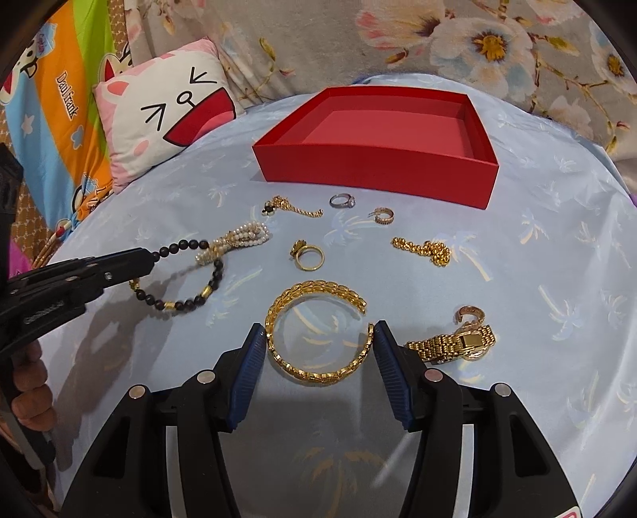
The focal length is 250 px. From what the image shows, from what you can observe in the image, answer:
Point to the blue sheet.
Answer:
(538,318)

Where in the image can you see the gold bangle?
[315, 330]

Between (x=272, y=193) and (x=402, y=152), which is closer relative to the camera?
(x=402, y=152)

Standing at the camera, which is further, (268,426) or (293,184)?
(293,184)

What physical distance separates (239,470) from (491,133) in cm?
47.1

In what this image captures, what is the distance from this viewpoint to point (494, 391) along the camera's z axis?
61 mm

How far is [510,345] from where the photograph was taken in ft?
0.357

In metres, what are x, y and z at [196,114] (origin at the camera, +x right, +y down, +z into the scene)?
(-0.274, -0.343, 0.421)

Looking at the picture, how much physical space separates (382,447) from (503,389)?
2.50 inches

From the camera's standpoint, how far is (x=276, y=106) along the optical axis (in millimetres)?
458

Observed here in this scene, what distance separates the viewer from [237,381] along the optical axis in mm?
77

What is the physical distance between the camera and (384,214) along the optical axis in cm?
19.8

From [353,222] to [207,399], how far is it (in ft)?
0.547

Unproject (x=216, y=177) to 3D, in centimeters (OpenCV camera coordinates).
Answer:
(-14.4, -12.6, 30.7)

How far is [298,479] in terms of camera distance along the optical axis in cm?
8.6

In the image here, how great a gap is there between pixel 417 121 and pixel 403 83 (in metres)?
0.144

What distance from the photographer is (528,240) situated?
15.5 centimetres

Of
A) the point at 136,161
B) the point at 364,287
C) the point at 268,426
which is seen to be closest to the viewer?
the point at 268,426

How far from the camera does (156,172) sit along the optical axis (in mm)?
408
